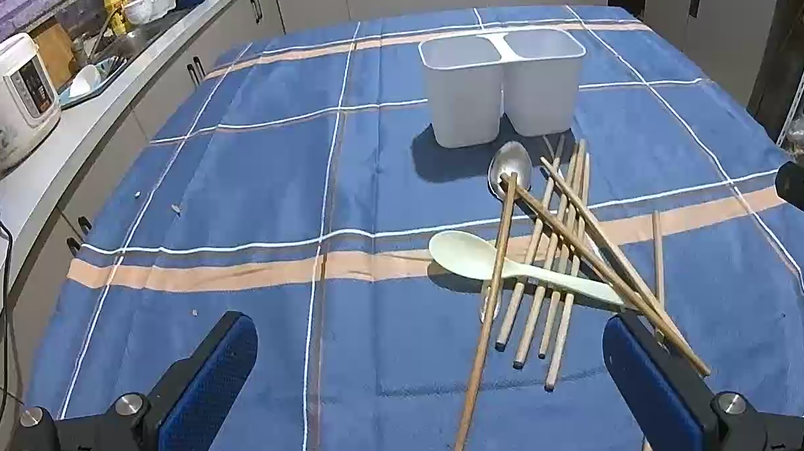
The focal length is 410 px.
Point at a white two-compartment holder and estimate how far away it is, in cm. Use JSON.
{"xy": [527, 70], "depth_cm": 34.8}
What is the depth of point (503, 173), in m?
0.353
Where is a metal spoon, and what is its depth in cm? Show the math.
Position in the image: (513, 159)
Opposite edges: (487, 179), (530, 160)
Size in the image = √((530 − 487)² + (179 − 160)²) = 47 px
Actual size ≈ 4.3 cm
Distance from the camera = focal length × actual size / size in the image = 410 × 4.3 / 47 = 37.5 cm
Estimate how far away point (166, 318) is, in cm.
27.3
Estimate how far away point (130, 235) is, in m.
0.343
